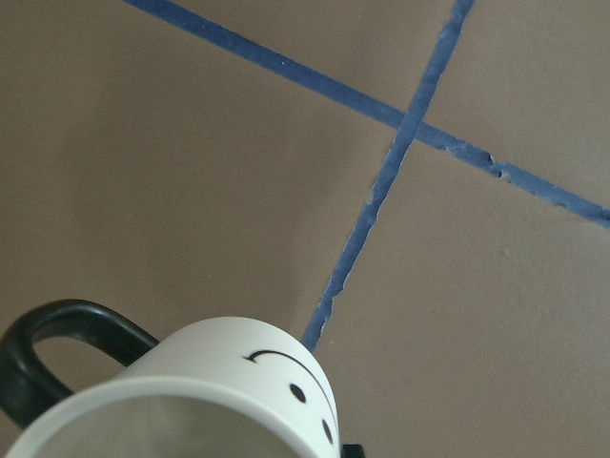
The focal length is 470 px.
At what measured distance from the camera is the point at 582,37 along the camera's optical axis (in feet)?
0.85

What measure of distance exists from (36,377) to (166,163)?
14.7 cm

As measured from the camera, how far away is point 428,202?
263 mm

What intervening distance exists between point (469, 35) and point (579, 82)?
6.7cm

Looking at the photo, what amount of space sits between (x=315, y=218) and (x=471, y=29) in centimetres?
13.3

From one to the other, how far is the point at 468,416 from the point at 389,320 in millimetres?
79

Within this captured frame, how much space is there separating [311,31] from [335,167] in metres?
0.07

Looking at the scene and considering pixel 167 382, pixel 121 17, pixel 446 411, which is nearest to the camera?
pixel 167 382

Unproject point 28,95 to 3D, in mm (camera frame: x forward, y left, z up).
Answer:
(241, 165, 69)

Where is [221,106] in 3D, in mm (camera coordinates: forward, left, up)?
(249, 66, 66)

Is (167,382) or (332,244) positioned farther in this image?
(332,244)

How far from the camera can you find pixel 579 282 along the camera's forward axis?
0.28m

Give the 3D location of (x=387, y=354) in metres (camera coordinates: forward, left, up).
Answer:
(0.272, -0.025, -0.073)

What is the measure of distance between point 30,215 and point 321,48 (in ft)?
0.59

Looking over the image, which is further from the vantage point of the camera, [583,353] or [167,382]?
[583,353]

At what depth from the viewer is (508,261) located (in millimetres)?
272

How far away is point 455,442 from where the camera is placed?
0.923 ft

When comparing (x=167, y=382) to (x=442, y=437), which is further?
(x=442, y=437)

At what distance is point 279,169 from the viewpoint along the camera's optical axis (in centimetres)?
25.5

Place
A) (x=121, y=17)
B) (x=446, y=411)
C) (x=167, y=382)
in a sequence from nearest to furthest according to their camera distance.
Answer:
(x=167, y=382) → (x=121, y=17) → (x=446, y=411)

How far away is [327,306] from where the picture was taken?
0.872 ft

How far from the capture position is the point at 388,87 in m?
0.25

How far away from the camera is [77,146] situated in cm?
24.6
